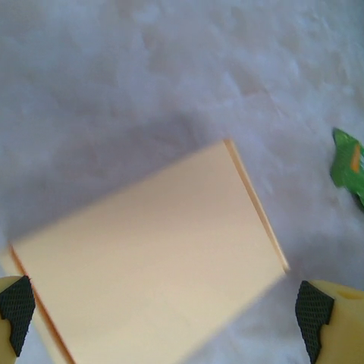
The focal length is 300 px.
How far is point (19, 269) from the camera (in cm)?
14.4
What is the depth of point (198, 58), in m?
0.25
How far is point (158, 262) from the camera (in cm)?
16.9
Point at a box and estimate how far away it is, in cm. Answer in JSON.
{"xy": [153, 254], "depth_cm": 16.9}
